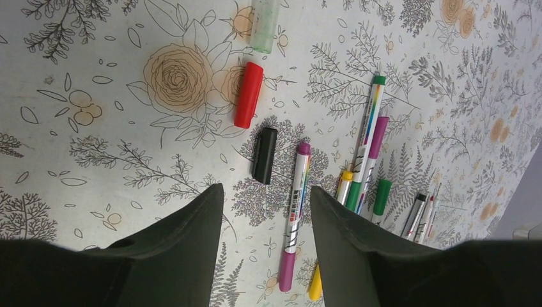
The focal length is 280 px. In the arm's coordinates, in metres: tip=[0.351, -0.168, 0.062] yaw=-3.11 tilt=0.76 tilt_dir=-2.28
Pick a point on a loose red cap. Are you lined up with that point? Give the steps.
Loose red cap: at (247, 94)
Going straight down, the gripper lands at: (226, 161)
Gap right in the picture: about 0.013 m
Gap up in the picture: about 0.047 m
Picture right, in the arm's axes = (cos(yaw), sin(yaw)) = (cos(-3.11), sin(-3.11)) = (-1.000, -0.032)
Picture up, in the arm's axes = (-sin(yaw), cos(yaw)) = (0.032, -1.000)
Move = gap right * picture right + gap up * picture up = 0.013 * (-1.000, -0.032) + 0.047 * (0.032, -1.000) = (-0.011, -0.047) m
Target = tip + move = (0.351, -0.168) + (-0.011, -0.047) = (0.340, -0.215) m
Length of the move = sqrt((-0.011)^2 + (-0.047)^2) = 0.048 m
Lined up (within 0.02 m)? 0.048 >= 0.02, so no
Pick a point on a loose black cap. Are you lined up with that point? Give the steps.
Loose black cap: at (264, 154)
Going straight down, the gripper lands at: (226, 161)
Gap right in the picture: about 0.026 m
Gap up in the picture: about 0.003 m
Picture right, in the arm's axes = (cos(yaw), sin(yaw)) = (cos(-3.11), sin(-3.11)) = (-1.000, -0.032)
Picture up, in the arm's axes = (-sin(yaw), cos(yaw)) = (0.032, -1.000)
Move = gap right * picture right + gap up * picture up = 0.026 * (-1.000, -0.032) + 0.003 * (0.032, -1.000) = (-0.026, -0.004) m
Target = tip + move = (0.351, -0.168) + (-0.026, -0.004) = (0.325, -0.172) m
Length of the move = sqrt((-0.026)^2 + (-0.004)^2) = 0.026 m
Lined up (within 0.02 m)? 0.026 >= 0.02, so no
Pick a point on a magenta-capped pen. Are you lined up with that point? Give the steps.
Magenta-capped pen: at (295, 211)
Going straight down, the gripper lands at: (226, 161)
Gap right in the picture: about 0.056 m
Gap up in the picture: about -0.053 m
Picture right, in the arm's axes = (cos(yaw), sin(yaw)) = (cos(-3.11), sin(-3.11)) = (-1.000, -0.032)
Picture up, in the arm's axes = (-sin(yaw), cos(yaw)) = (0.032, -1.000)
Move = gap right * picture right + gap up * picture up = 0.056 * (-1.000, -0.032) + (-0.053) * (0.032, -1.000) = (-0.058, 0.051) m
Target = tip + move = (0.351, -0.168) + (-0.058, 0.051) = (0.293, -0.117) m
Length of the move = sqrt((-0.058)^2 + 0.051^2) = 0.077 m
Lined up (within 0.02 m)? 0.077 >= 0.02, so no
